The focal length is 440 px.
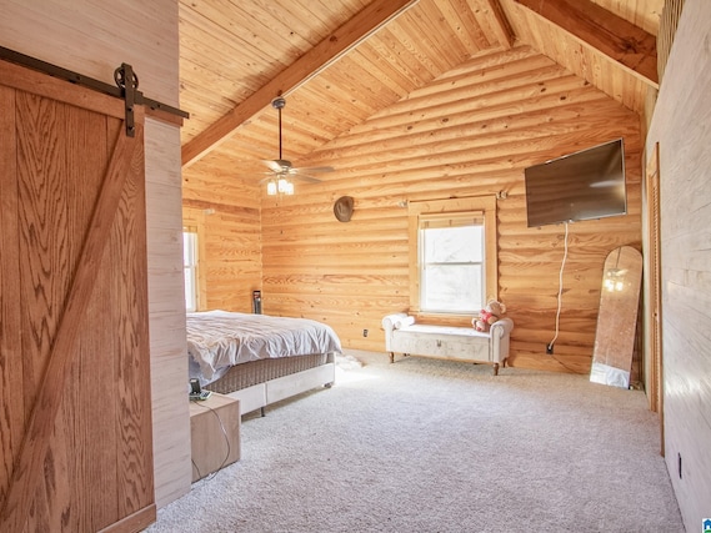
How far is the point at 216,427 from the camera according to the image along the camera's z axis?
2706 millimetres

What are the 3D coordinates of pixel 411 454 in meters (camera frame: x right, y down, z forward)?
(0.37, 1.26, 2.95)

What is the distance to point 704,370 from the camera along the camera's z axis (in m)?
1.71

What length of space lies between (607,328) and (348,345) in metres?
3.42

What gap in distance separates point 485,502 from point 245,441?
66.9 inches

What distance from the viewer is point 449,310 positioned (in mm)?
5827

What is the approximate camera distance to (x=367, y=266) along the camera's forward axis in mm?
6456

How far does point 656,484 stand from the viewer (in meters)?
2.55

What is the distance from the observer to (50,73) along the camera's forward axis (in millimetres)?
1788

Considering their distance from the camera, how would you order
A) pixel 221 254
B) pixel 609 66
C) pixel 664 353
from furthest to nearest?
pixel 221 254, pixel 609 66, pixel 664 353

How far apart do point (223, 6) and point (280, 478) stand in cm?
371

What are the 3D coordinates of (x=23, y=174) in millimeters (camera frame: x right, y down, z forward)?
(-1326, -369, 1695)

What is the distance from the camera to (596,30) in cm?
324

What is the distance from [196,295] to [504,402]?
442 cm

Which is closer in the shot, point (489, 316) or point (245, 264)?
point (489, 316)

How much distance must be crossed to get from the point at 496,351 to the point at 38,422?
4.24 m

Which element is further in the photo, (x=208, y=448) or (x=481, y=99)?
(x=481, y=99)

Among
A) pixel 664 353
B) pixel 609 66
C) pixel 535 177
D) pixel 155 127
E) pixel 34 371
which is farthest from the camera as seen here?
pixel 535 177

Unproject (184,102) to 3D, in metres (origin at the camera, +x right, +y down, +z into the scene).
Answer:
(-1.90, -1.81, 4.77)

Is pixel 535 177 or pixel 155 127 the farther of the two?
pixel 535 177

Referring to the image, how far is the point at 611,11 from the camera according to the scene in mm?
3210

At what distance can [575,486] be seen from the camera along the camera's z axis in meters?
2.54

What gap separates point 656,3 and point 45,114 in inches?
136
